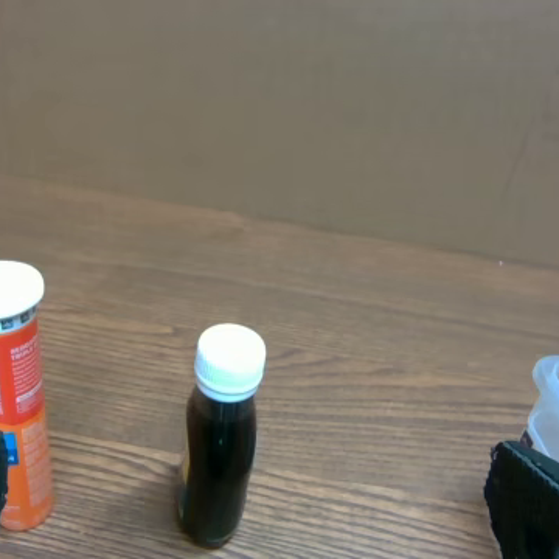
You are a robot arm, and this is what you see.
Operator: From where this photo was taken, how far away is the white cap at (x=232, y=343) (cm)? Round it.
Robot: 21
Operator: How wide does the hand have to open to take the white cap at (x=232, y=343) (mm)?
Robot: 28
